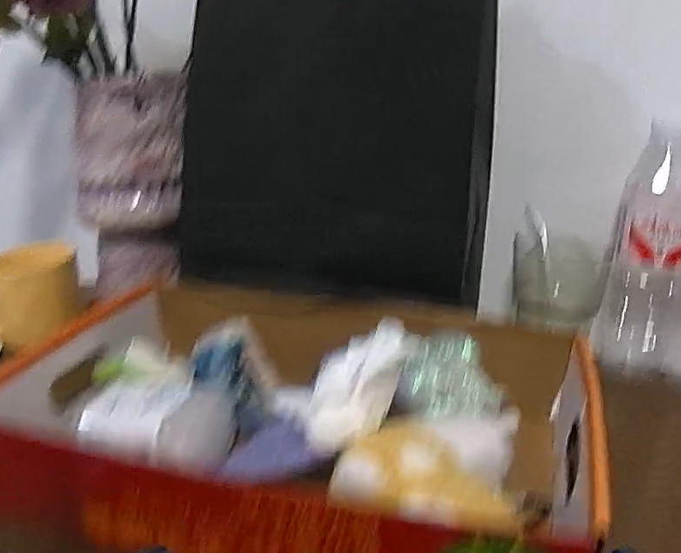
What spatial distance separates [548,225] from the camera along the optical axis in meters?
0.572

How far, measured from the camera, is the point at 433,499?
0.272m

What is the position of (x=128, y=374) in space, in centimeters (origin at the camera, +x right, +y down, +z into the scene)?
(-13.5, 5.8, 39.4)

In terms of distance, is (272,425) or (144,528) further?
(272,425)

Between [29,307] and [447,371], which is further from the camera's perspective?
[29,307]

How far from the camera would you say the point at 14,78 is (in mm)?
761

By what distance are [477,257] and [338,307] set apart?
0.149 metres

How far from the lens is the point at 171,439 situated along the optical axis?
0.336 metres

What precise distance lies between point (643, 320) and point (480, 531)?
1.172 ft

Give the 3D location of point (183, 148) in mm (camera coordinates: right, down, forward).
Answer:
(-137, -115, 551)

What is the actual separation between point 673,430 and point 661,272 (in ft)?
0.429

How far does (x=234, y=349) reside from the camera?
1.320ft

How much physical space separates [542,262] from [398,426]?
0.916 ft

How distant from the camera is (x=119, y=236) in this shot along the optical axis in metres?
0.609

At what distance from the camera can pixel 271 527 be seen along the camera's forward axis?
0.255 metres

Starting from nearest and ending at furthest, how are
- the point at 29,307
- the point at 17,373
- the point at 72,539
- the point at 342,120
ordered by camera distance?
the point at 72,539 < the point at 17,373 < the point at 342,120 < the point at 29,307

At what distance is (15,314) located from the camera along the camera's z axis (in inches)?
21.50

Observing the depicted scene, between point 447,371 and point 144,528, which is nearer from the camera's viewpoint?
point 144,528

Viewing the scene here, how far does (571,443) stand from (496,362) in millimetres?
104

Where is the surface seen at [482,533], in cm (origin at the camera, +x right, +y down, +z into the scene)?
(5.3, 9.6, 22.7)

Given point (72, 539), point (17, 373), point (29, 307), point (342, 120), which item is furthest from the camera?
point (29, 307)

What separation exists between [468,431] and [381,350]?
6.7 centimetres

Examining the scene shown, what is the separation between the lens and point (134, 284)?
622 millimetres
